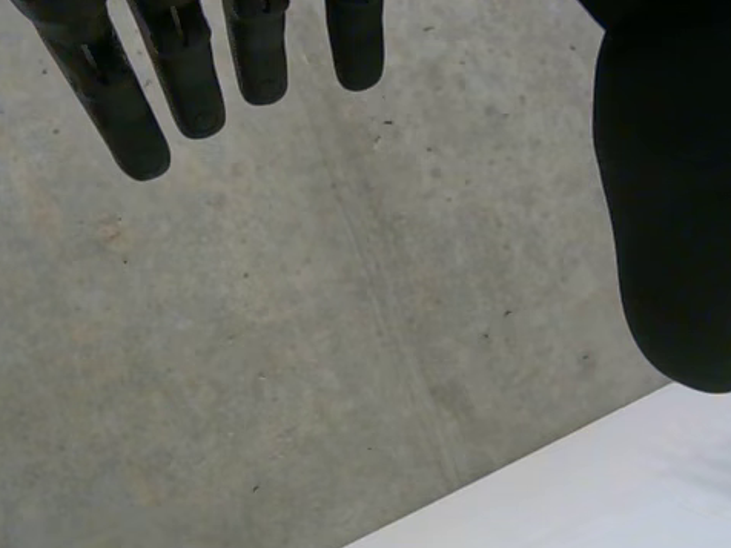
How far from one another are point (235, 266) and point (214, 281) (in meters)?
0.03

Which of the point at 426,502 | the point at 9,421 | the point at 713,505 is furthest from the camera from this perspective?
the point at 426,502

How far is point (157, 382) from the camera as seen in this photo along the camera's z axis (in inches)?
24.62

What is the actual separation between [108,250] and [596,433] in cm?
58.4

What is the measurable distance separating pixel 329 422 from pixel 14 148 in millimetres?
432

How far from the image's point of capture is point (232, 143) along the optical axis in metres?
0.66

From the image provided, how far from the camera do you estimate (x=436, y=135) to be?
71.3 cm

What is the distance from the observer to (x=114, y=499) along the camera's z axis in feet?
2.00

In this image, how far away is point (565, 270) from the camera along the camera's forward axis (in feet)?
2.44

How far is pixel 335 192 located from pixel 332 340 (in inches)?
6.51

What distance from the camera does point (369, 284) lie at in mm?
684

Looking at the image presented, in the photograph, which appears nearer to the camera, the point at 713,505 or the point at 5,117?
the point at 713,505

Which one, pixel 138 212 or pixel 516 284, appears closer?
pixel 138 212

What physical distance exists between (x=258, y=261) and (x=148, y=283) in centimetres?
11.7

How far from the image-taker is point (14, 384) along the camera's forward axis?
0.59 metres

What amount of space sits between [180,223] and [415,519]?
1.350 feet

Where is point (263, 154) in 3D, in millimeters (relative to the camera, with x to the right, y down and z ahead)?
(-112, -131, 664)

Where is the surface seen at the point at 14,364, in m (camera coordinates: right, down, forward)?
(-0.350, 0.090, 0.596)

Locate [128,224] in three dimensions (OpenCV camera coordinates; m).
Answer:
(-0.247, -0.051, 0.628)

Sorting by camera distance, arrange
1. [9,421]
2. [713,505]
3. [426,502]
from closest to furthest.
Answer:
[713,505] → [9,421] → [426,502]

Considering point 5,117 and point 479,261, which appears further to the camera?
point 479,261

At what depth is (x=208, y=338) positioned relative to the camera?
0.64m

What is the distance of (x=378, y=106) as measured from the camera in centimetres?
69.8
